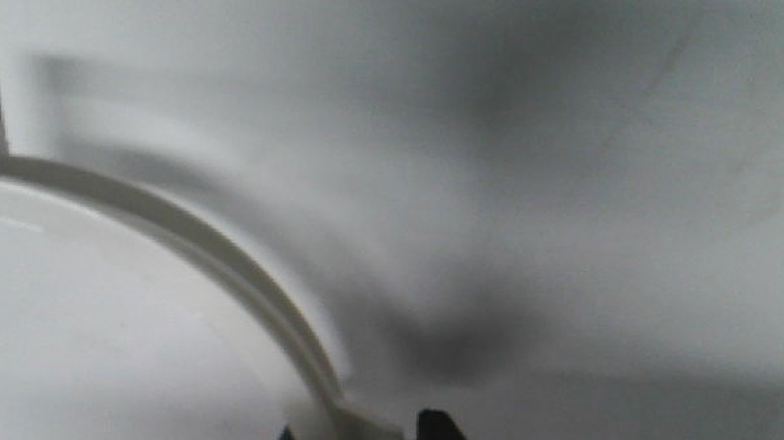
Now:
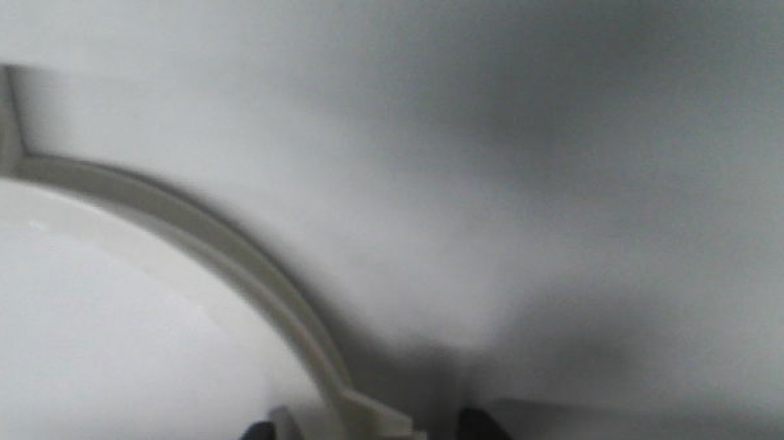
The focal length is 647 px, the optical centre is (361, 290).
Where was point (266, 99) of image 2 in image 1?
[45, 49]
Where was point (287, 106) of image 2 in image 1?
[65, 55]
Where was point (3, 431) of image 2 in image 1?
out of view
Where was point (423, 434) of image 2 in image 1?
moved
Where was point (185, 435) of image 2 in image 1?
[11, 372]
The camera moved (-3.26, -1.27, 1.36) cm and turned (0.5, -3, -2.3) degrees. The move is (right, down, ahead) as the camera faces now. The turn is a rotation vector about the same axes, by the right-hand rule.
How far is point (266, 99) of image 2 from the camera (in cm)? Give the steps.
Match in image 1: (45, 49)
Lens distortion: small
Without the rotation = (45, 49) rotated by (-0.5, 3, 2.3) degrees = (96, 49)
Disparity in x = 96 − 266 = -170 px
Pixels from centre = 96 − 361 = -265 px
Depth = (focal length × move right − pixels from centre × move ahead) ÷ disparity = (647 × (-3.26) − (-265) × 1.36) ÷ (-170) = (-2109.22 − (-360.4)) ÷ (-170) = -1748.82 ÷ (-170) = 10.3 cm
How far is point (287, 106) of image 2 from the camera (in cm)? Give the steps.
Match in image 1: (65, 55)
Lens distortion: small
Without the rotation = (65, 55) rotated by (-0.5, 3, 2.3) degrees = (115, 56)
Disparity in x = 115 − 287 = -172 px
Pixels from centre = 115 − 361 = -246 px
Depth = (focal length × move right − pixels from centre × move ahead) ÷ disparity = (647 × (-3.26) − (-246) × 1.36) ÷ (-172) = (-2109.22 − (-334.56)) ÷ (-172) = -1774.66 ÷ (-172) = 10.3 cm
